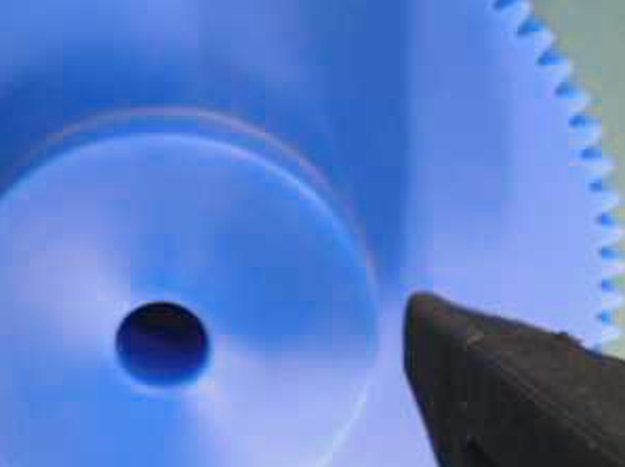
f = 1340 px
Of the two, the large gear at x=160, y=255 and the surface at x=621, y=306, the farther is the surface at x=621, y=306.
The camera sees the surface at x=605, y=104 at a depth of 196mm.
The distance from the camera to the surface at x=325, y=240 is 176mm.
A straight line from the large gear at x=160, y=255 to the surface at x=621, y=306 would be 75mm long.
By my estimate, the surface at x=482, y=306 is 190mm from the camera.
